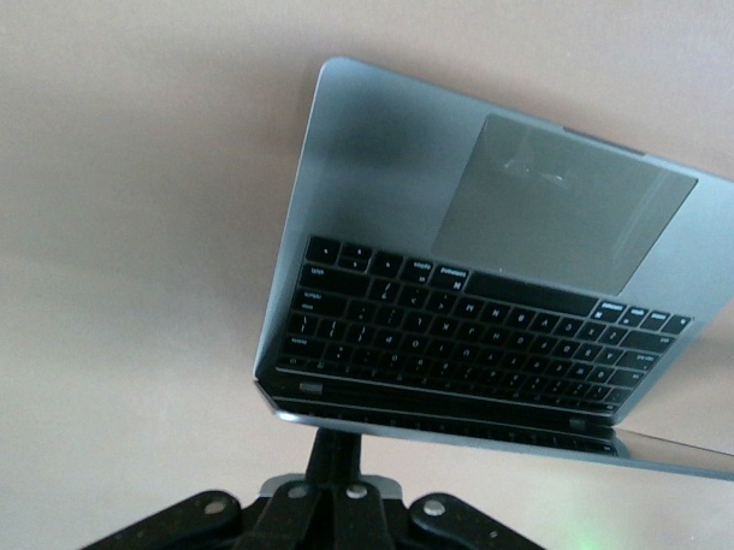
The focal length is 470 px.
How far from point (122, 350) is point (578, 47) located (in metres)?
0.31

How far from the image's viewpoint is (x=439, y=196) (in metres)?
0.25

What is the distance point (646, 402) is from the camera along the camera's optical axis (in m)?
0.38

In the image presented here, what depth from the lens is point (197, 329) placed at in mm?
295

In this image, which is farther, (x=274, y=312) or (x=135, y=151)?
(x=274, y=312)

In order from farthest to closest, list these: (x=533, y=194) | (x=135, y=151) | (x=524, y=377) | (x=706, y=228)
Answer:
(x=524, y=377)
(x=706, y=228)
(x=533, y=194)
(x=135, y=151)

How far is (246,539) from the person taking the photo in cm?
9.2

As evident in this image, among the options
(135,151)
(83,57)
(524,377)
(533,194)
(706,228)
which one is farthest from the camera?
(524,377)

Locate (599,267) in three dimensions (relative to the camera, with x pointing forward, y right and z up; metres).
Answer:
(0.293, 0.147, 0.005)

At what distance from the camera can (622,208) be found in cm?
27.1

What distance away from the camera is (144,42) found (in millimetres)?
206

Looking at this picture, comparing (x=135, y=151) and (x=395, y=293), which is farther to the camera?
(x=395, y=293)

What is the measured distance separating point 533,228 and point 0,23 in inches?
10.79

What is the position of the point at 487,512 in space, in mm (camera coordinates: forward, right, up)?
(451, 118, -232)

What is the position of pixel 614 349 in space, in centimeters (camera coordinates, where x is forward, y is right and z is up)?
(33.5, 17.9, -5.4)

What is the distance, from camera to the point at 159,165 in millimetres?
236

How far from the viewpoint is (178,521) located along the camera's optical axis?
0.337ft

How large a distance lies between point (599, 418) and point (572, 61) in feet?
0.93

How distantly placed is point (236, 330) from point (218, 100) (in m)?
0.14

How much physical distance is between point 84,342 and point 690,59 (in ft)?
1.24

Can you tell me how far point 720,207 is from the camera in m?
0.28

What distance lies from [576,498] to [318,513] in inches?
17.26

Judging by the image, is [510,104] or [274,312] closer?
[510,104]
